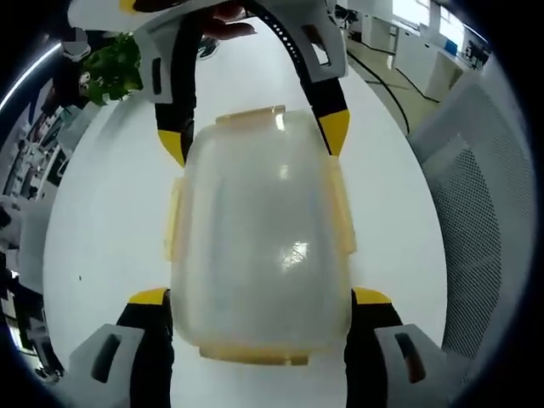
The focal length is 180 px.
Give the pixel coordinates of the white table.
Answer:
[102,229]

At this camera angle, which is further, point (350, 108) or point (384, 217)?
point (350, 108)

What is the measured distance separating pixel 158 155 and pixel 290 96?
237 mm

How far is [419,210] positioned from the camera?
151mm

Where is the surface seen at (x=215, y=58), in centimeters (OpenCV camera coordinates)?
(-16.5, -46.6, 40.6)

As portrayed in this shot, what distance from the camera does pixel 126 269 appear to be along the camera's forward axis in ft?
0.60

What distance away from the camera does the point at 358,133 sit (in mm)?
203

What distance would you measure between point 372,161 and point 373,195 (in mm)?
46

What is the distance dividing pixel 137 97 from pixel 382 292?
2.690 feet

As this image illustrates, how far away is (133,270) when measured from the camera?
0.593 feet

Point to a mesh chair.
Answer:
[481,195]

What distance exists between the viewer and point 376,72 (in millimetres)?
1536

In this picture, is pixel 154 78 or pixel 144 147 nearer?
pixel 154 78

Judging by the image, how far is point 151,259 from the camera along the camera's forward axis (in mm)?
182

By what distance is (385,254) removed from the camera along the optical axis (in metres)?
0.14

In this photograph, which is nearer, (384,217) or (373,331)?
(373,331)

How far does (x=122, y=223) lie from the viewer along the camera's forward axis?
0.702 ft

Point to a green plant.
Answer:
[114, 68]

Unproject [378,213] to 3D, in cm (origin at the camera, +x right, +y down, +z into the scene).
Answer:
(11.3, 0.8, 16.0)

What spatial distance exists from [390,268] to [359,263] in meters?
0.04
